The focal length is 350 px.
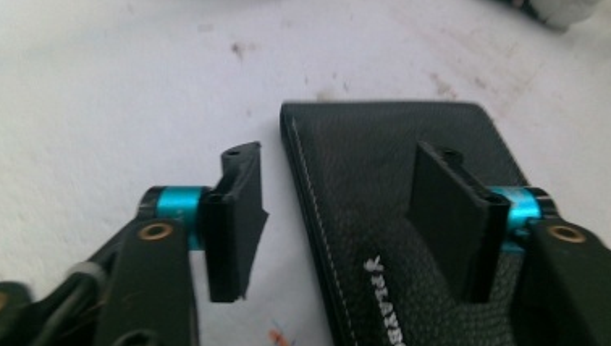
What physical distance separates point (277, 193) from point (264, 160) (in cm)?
1.5

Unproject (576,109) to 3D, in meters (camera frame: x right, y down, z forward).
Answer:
(0.173, -0.041, 0.221)

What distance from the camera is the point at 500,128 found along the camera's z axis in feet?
0.620

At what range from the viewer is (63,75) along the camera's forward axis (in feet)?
0.455

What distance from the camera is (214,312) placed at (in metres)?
0.104

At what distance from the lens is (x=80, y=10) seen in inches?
6.40

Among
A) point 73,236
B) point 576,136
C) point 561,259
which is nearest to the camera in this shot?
point 561,259

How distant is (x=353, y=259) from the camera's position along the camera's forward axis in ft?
0.378

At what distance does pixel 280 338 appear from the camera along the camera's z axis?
0.104 m

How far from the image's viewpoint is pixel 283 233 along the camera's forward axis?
0.404ft

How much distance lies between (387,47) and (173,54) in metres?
0.121

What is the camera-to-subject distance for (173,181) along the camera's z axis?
12.4 cm

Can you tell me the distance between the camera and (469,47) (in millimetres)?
231

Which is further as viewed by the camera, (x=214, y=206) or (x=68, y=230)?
(x=68, y=230)

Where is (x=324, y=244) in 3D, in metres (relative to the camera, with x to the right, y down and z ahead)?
(0.006, 0.024, 0.116)

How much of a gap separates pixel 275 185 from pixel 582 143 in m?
0.185

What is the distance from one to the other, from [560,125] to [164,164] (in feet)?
0.714

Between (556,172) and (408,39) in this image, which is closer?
(556,172)

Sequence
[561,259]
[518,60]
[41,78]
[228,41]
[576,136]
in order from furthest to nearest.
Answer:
[518,60]
[576,136]
[228,41]
[41,78]
[561,259]

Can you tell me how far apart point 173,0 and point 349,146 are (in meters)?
0.131

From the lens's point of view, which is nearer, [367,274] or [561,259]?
[561,259]

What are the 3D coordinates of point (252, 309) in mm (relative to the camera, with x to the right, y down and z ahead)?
(-16, 41, 107)

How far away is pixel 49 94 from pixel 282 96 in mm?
92
